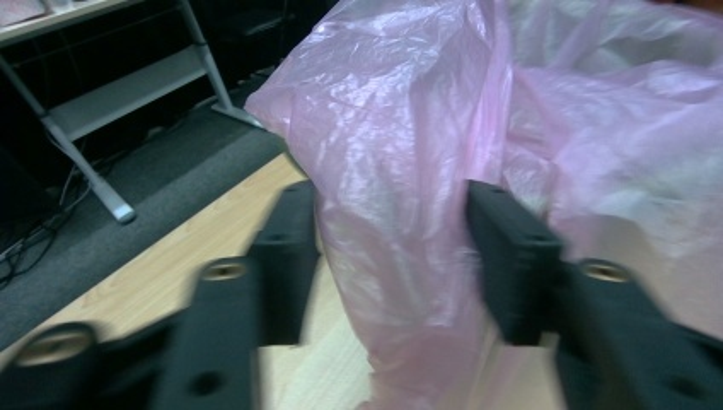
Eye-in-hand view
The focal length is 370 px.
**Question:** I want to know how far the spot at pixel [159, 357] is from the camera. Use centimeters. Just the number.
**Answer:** 6.5

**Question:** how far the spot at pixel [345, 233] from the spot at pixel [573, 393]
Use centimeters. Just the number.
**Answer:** 6.2

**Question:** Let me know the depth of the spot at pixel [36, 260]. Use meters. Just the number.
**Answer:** 1.384

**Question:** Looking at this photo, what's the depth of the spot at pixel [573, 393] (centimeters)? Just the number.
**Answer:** 6.6

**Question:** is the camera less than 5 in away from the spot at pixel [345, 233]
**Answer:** yes

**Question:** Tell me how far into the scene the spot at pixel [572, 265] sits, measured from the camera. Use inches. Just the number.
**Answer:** 2.9

